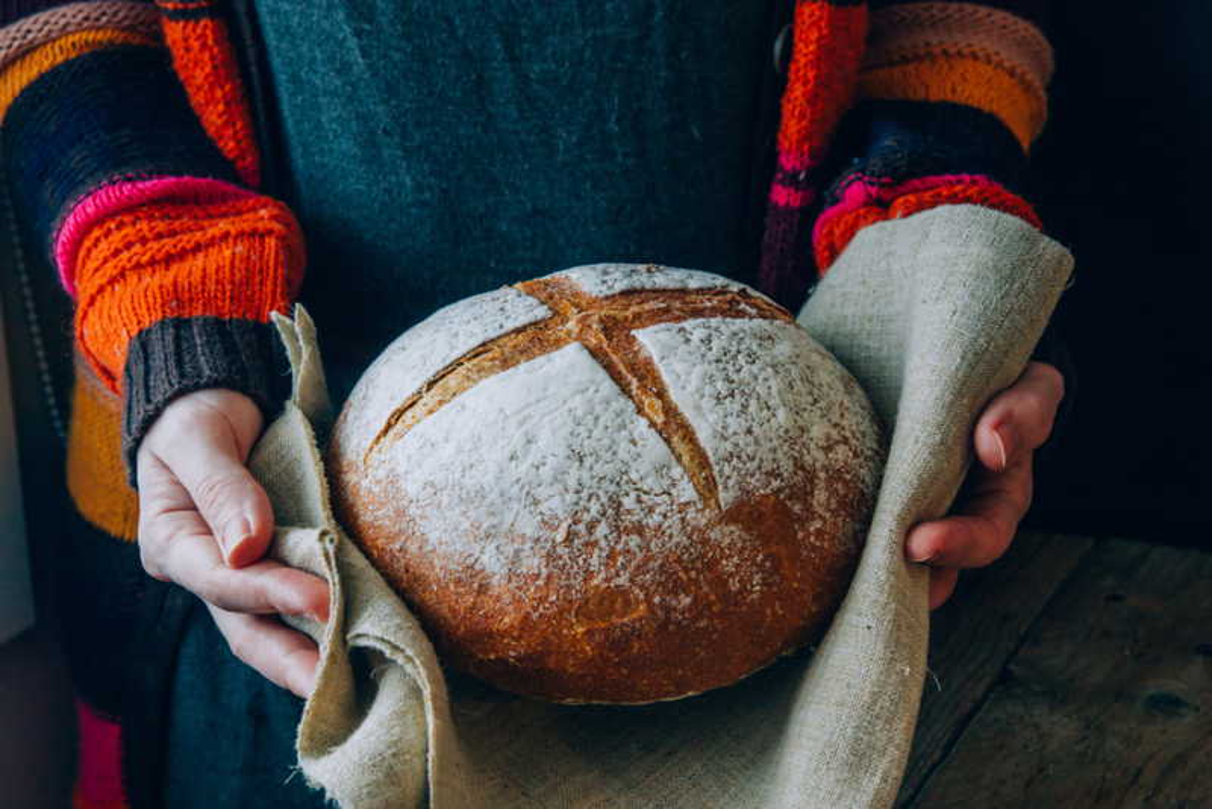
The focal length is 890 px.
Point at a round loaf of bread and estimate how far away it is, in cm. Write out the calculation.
Position in the image: (609, 484)
Endpoints: (327, 465), (873, 493)
Size in the image = √((873 − 327)² + (493 − 465)²) = 547 px
True size ≈ 23.5 cm
Distance from the camera = focal length × true size ÷ size in the image = 890 × 23.5 ÷ 547 = 38.2 cm
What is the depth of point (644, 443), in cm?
38.1
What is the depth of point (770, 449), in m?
0.388
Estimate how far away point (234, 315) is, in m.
0.472
